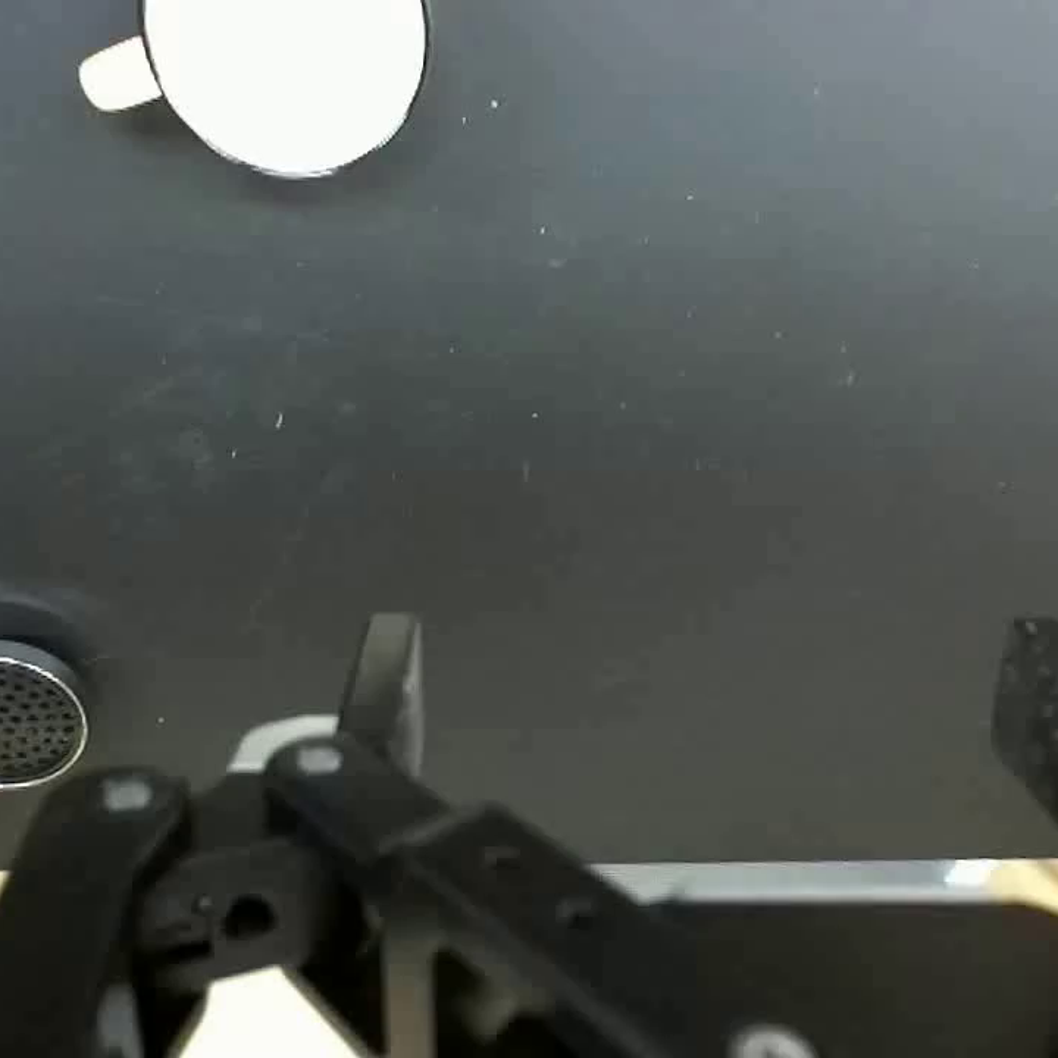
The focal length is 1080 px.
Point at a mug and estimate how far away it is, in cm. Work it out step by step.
Pixel: (290, 75)
Edges: (81, 89), (419, 89)
Apparent span = 419 - 81 = 338 px
True span ≈ 12.0 cm
Depth = focal length × true span / apparent span = 1080 × 12.0 / 338 = 38.3 cm
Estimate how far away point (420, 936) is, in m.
0.092
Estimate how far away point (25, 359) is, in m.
0.498
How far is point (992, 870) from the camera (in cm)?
81.0
